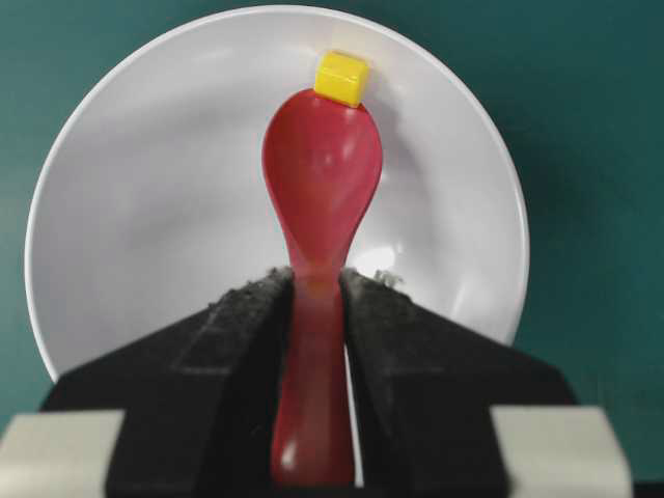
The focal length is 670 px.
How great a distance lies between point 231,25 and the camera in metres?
0.201

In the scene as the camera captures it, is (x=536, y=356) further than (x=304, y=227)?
Yes

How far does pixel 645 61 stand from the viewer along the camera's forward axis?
26.3 cm

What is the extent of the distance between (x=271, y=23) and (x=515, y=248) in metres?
0.098

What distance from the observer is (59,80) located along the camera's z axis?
11.06 inches

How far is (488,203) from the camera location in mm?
207

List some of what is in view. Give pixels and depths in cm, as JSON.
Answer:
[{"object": "yellow block", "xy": [340, 78], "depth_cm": 19.7}, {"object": "spoon", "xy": [319, 175], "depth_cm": 19.0}, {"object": "bowl", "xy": [157, 208], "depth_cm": 24.1}]

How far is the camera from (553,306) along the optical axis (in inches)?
10.19

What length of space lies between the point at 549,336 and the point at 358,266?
3.09 inches

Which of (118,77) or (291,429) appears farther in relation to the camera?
(118,77)

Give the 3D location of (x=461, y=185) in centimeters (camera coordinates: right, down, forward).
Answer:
(4.3, -2.4, 21.7)

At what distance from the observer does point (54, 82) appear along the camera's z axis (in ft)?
0.923

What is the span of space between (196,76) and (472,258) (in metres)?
0.107

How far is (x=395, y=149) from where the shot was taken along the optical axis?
0.233 metres

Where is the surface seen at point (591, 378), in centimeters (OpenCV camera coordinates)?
(10.0, 4.5, 25.5)

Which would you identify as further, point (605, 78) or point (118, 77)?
point (605, 78)

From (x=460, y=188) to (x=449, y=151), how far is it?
12 mm

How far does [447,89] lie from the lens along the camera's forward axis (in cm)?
19.5
